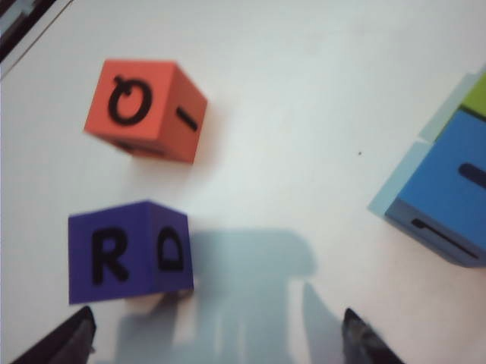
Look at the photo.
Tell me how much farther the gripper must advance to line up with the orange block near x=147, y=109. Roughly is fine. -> 132 millimetres
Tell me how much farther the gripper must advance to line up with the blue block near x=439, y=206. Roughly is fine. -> 64 millimetres
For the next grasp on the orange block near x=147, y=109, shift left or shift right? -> Left
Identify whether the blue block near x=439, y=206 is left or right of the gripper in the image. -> Right
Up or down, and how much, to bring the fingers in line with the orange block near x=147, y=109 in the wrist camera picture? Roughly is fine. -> Up 19 millimetres
